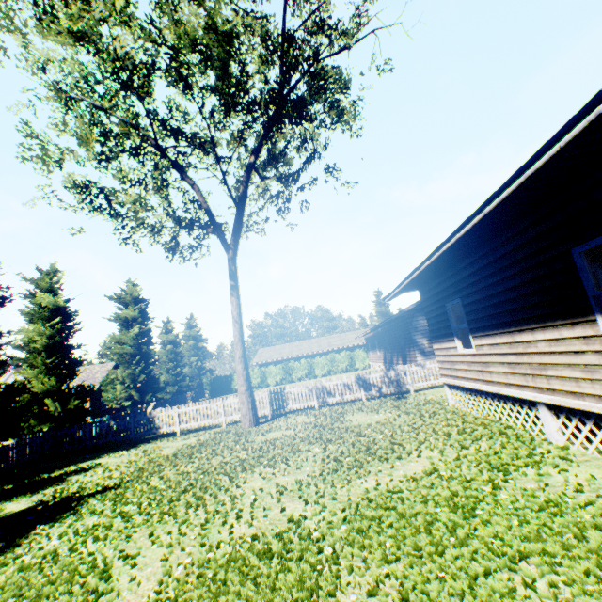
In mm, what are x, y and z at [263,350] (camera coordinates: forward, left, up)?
(48875, 6033, -8019)

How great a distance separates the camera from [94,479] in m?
9.96

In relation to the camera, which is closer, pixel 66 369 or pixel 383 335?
pixel 66 369

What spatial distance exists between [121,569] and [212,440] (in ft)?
26.2

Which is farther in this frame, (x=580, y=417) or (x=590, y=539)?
(x=580, y=417)

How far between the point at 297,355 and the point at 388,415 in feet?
106

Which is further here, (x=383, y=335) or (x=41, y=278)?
(x=383, y=335)

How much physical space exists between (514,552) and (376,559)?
1.53 metres

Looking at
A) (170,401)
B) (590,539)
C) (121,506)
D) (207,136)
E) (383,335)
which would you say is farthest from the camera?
(170,401)

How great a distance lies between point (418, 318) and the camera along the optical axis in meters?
19.9

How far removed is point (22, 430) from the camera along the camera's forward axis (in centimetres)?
1424

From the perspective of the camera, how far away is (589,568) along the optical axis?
2.92 metres

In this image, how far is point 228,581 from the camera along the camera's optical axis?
3.67 m

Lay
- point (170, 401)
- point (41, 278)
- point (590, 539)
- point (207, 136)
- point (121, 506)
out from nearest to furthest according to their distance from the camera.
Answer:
point (590, 539) < point (121, 506) < point (207, 136) < point (41, 278) < point (170, 401)

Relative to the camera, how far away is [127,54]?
40.2 ft

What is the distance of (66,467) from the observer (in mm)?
12633

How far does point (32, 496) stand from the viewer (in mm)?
9102

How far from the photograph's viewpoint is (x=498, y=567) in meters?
3.19

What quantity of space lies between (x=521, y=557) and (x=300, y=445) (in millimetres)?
6790

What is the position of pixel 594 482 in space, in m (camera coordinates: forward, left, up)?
(4.43, -4.32, -2.66)

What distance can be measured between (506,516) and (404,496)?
5.11 feet

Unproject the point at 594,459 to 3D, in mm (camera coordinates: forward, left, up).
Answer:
(5109, -4974, -2690)

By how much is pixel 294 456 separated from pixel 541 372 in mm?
6122
